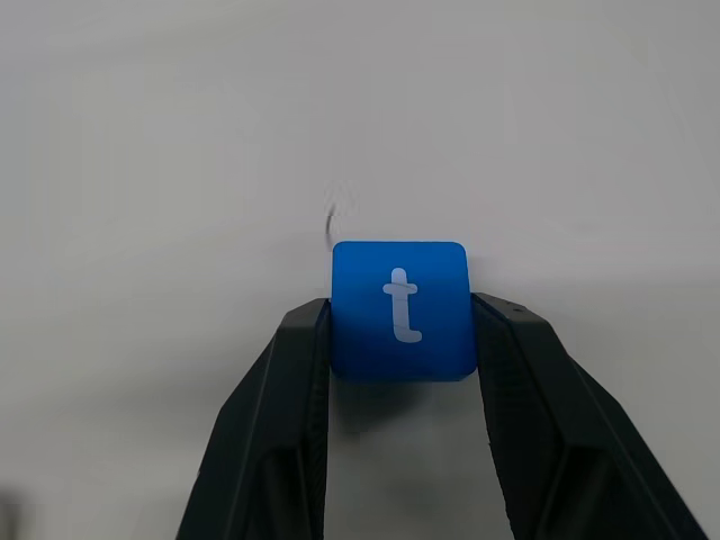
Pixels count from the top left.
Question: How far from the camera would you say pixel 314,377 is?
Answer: Its depth is about 0.069 m.

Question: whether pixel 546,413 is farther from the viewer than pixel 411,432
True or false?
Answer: False

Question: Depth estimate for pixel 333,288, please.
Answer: The camera is 0.095 m from pixel 333,288.

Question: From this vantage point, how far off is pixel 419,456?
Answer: About 0.102 m from the camera.

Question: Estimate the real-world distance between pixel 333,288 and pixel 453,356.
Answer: Around 0.029 m, point to point.

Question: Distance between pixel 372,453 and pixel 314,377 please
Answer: Close to 0.043 m.

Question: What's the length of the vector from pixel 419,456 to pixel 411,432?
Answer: It comes to 0.006 m.

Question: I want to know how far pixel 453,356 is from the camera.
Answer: The depth is 0.092 m.

